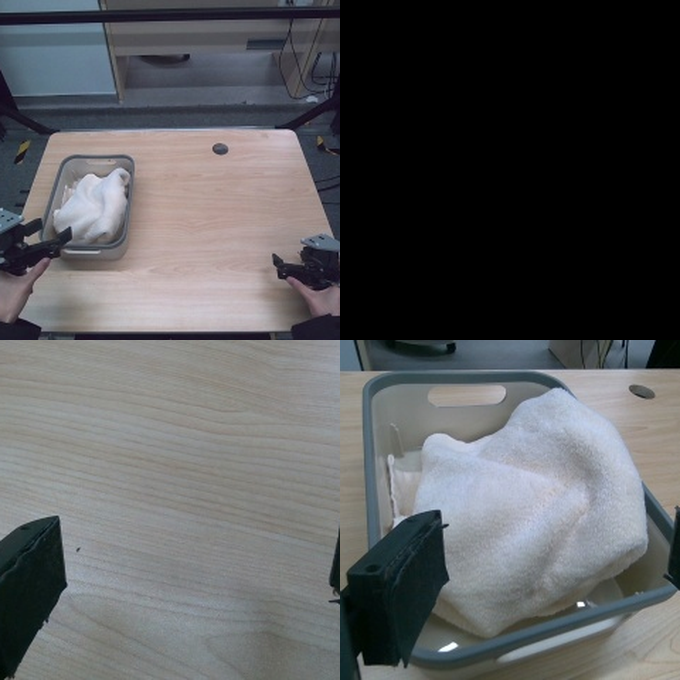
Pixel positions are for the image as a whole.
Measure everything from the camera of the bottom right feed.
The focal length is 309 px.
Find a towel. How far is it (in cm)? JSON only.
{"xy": [544, 503], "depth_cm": 20.6}
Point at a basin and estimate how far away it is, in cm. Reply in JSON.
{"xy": [371, 446], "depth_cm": 21.8}
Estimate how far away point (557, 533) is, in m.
0.193
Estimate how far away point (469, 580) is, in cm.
18.6
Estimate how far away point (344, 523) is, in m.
0.277
